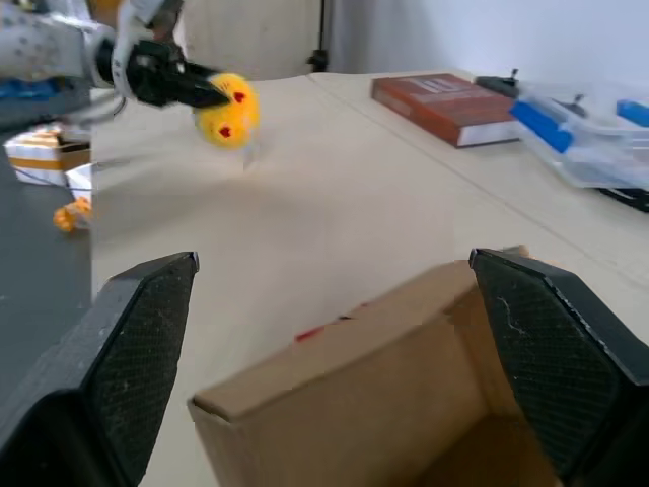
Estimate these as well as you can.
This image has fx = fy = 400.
Relative to the camera, the spot at column 525, row 113 is deeper than the spot at column 624, row 368 by 44.1 cm.
Relative to the camera, the spot at column 541, row 154 is deeper than the spot at column 115, row 163 by 7.6 cm.
Relative to the camera, the spot at column 216, row 138 is deeper than the spot at column 109, row 292 by 32.0 cm.
As the crow flies, the spot at column 216, row 138 to the spot at column 525, row 113 is 37.7 cm.
In the real scene, the spot at column 109, row 292 and the spot at column 541, row 154 are separated by 56.5 cm, point to point.
In this image, the depth of the spot at column 273, row 154 is roughly 48.0 cm.
